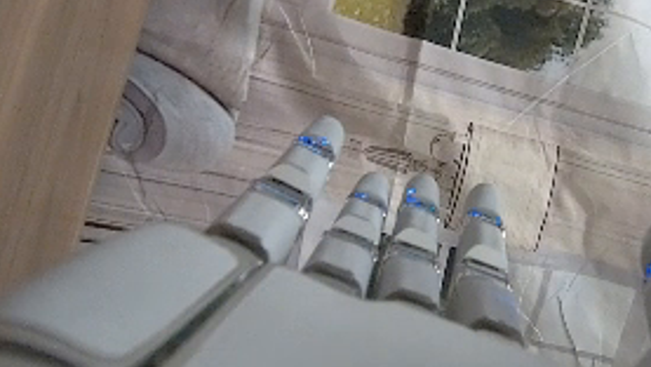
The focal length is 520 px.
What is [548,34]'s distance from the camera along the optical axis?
505mm

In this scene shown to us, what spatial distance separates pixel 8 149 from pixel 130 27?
0.17 m

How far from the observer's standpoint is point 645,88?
497 mm

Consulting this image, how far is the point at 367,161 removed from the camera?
1.769ft

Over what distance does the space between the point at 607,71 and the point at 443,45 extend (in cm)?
17.7

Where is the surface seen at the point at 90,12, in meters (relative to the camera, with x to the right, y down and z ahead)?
(-0.150, -0.105, 0.392)

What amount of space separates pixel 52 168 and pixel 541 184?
0.43 metres

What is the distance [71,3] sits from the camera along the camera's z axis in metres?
0.36

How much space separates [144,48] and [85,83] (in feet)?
0.38

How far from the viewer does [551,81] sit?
513mm

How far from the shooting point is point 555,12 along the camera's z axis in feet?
1.64

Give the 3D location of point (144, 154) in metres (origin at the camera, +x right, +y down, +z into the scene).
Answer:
(-0.156, -0.024, 0.521)

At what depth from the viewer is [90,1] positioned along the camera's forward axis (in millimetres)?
387

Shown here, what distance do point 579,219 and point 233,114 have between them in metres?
0.38

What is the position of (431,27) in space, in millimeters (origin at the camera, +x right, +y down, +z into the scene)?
(108, -144, 511)

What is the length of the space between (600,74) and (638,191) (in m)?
0.13

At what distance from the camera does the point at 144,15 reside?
1.636ft

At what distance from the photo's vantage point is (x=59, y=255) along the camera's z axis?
1.503ft
